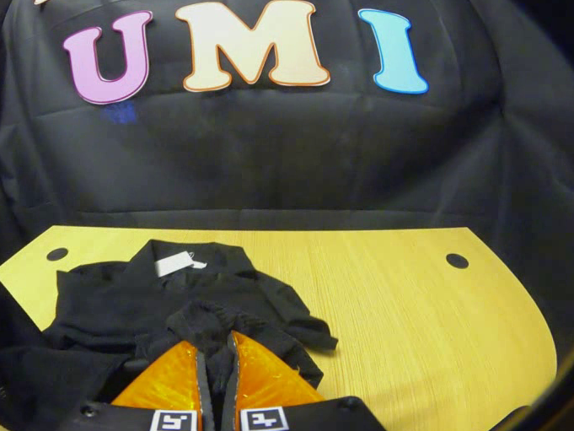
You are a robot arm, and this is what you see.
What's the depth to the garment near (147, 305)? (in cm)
30.4 cm
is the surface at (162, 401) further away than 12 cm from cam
no
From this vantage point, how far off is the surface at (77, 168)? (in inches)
24.8 in
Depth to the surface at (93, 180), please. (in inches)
25.8 in
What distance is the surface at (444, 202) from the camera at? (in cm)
79.4 cm
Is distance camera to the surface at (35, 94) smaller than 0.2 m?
no
